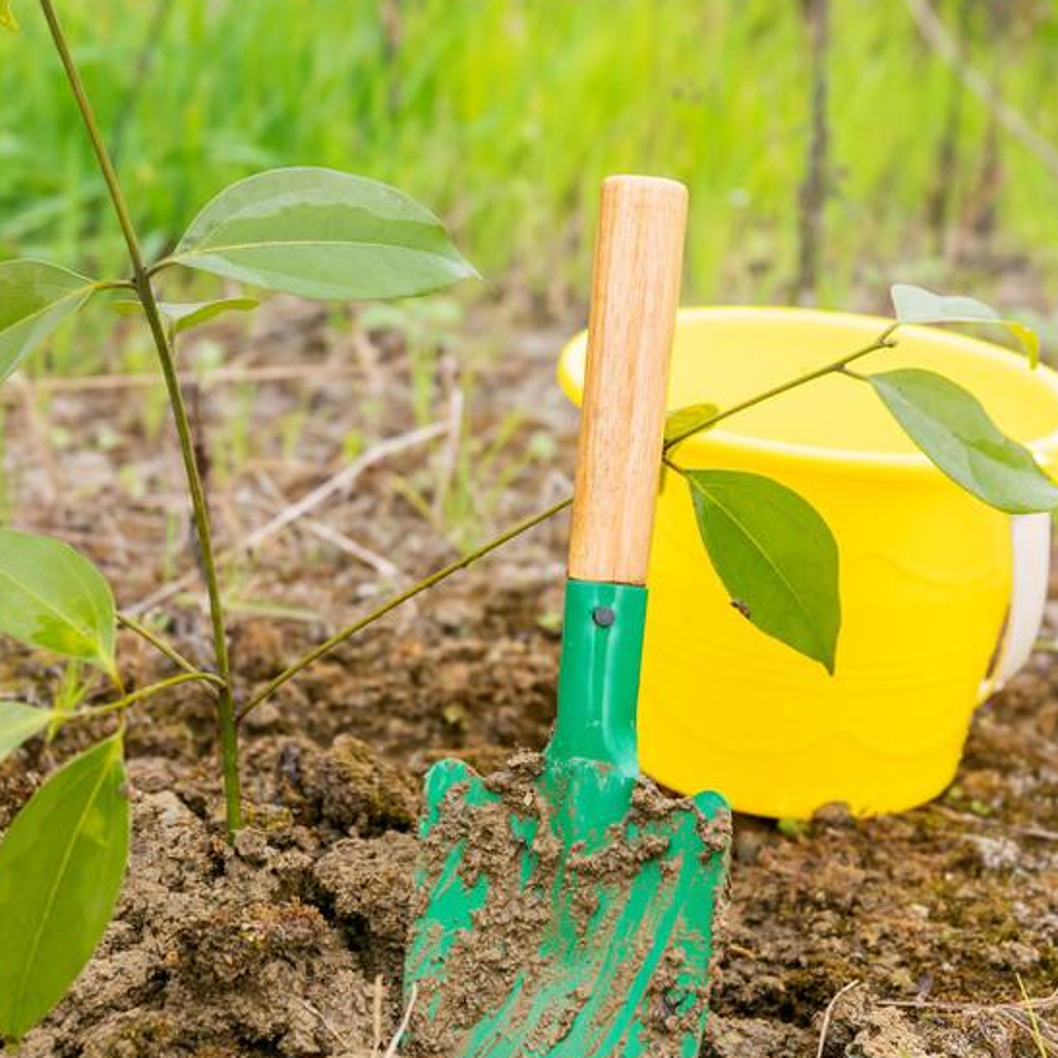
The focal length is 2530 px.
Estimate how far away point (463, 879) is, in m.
0.706
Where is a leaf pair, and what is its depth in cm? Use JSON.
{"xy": [223, 242], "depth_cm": 64.2}
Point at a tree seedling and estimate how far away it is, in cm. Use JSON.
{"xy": [55, 579], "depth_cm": 63.6}
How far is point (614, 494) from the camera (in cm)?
70.6
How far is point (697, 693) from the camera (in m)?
0.816
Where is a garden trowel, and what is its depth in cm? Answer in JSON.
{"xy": [581, 824], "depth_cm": 70.6}
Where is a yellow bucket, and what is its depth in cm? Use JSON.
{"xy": [890, 567], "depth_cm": 78.2}
